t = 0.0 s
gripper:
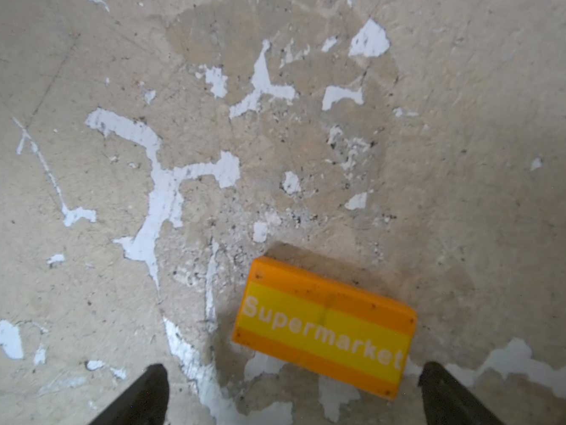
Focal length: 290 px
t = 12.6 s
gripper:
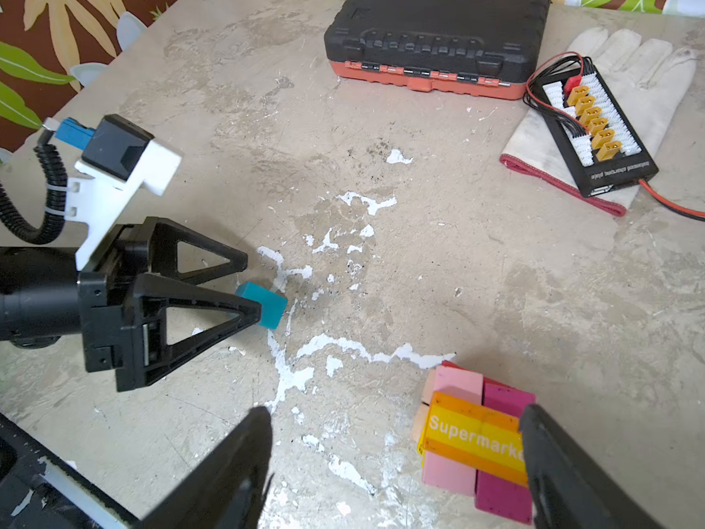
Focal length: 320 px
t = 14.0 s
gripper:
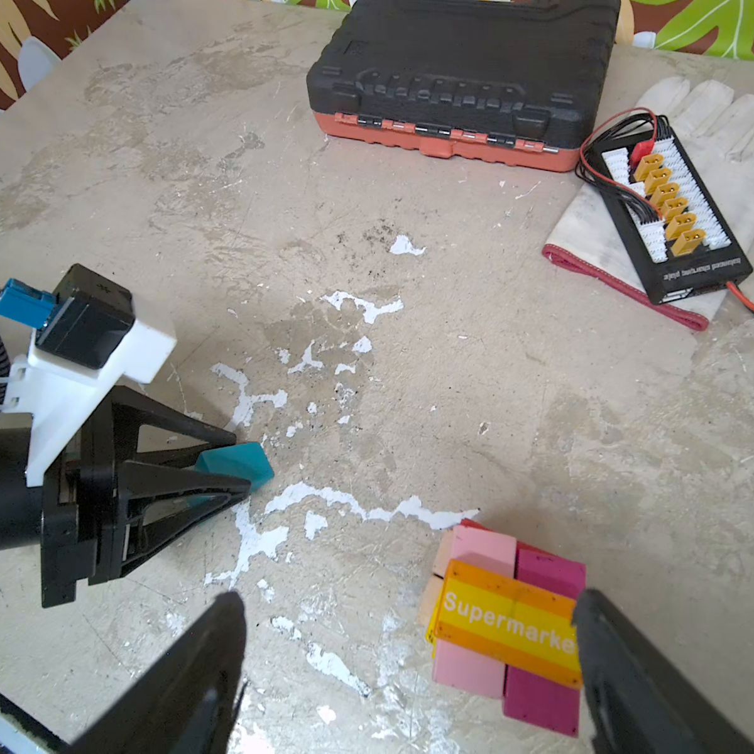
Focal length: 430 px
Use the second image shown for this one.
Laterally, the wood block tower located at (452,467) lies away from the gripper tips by 3.5 centimeters to the right.
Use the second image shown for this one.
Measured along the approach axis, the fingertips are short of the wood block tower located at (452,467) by 4.6 centimeters.
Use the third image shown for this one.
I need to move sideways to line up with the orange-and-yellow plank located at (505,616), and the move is 4.2 centimeters to the right.
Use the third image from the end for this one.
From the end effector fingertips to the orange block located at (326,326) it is 2.1 centimeters.
